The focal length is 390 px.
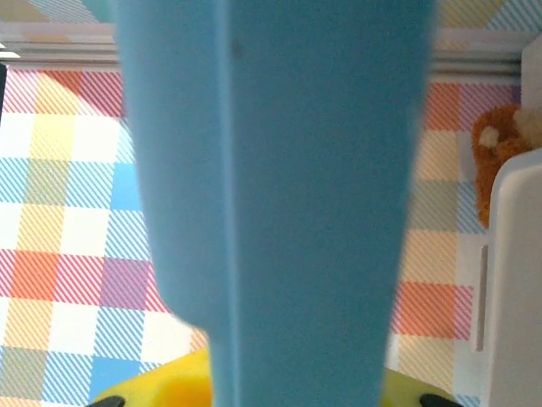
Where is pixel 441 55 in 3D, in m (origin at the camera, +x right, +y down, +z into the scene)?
(0.291, -0.253, 0.661)

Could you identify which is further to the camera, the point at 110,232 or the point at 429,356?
the point at 110,232

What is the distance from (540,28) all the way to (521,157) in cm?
40.5

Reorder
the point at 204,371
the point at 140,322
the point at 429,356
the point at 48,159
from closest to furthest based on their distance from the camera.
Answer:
the point at 204,371
the point at 429,356
the point at 140,322
the point at 48,159

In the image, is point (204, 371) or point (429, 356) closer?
point (204, 371)

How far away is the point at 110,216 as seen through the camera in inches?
27.41

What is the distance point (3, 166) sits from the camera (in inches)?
28.41

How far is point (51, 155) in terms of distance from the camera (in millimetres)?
718

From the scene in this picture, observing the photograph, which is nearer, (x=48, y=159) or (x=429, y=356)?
(x=429, y=356)

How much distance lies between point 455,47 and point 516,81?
0.129 meters

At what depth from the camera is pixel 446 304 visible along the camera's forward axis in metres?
0.633

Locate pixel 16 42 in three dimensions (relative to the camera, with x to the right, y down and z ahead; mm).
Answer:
(-485, -306, 722)

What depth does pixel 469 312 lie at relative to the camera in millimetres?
629

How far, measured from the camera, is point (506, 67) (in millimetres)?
650

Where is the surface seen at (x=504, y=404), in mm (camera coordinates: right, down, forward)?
(186, 160, 305)

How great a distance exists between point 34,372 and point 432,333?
696 millimetres

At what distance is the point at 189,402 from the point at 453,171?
0.682 m

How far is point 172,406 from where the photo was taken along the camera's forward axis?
0.061 metres

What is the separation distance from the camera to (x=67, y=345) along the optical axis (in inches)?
26.59

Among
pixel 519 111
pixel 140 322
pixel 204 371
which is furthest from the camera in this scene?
pixel 140 322

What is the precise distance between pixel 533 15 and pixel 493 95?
151mm

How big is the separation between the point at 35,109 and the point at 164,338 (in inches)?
19.63

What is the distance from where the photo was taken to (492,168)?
52.8cm
